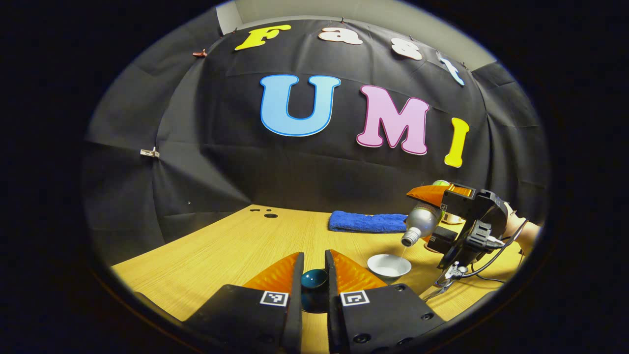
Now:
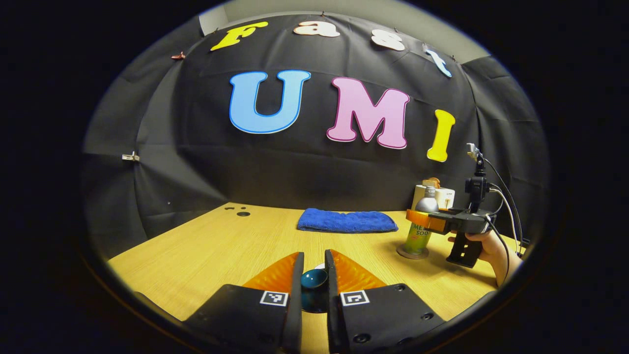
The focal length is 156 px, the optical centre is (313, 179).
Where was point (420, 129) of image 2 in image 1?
[439, 136]
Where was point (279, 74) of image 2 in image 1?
[310, 79]
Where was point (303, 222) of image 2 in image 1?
[336, 223]
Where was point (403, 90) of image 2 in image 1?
[423, 98]
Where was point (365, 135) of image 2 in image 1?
[391, 142]
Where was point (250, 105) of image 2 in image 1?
[283, 107]
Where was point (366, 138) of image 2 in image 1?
[392, 144]
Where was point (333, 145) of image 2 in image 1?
[362, 150]
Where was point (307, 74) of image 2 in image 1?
[338, 81]
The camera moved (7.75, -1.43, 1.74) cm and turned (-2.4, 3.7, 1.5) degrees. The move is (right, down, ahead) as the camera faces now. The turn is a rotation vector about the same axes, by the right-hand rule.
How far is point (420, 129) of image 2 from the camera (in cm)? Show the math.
Match in image 1: (439, 136)
Lens distortion: too large to triangulate
Depth by eye ≈ 59.1 cm
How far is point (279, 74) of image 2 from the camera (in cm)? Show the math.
Match in image 1: (310, 79)
Lens distortion: too large to triangulate
Depth by eye ≈ 49.3 cm
